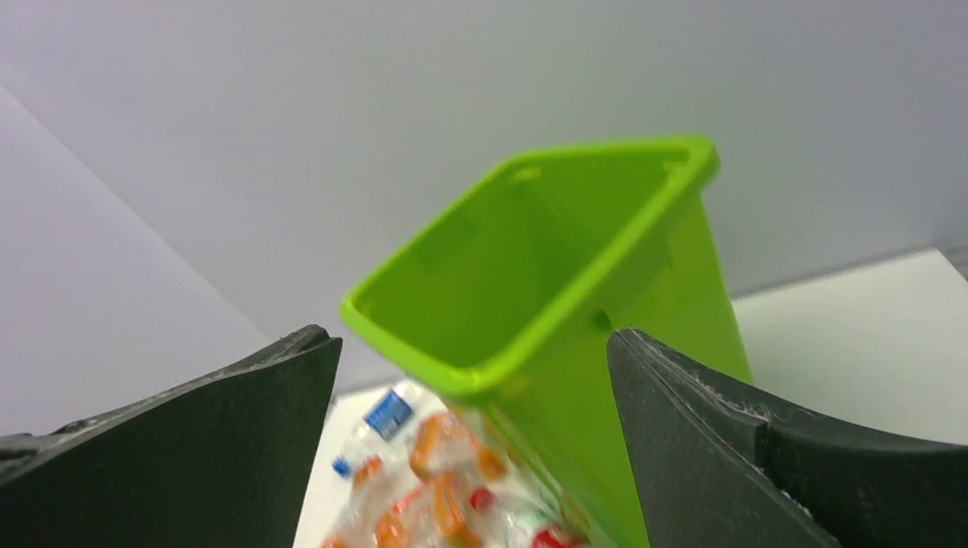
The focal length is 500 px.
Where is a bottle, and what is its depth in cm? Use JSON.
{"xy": [385, 419], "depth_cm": 91.0}
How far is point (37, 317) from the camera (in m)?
0.73
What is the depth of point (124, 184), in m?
0.87
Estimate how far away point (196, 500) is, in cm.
7.7
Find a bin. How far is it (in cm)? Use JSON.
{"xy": [566, 256], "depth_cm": 64.5}
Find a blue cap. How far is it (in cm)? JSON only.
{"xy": [340, 465], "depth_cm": 89.1}
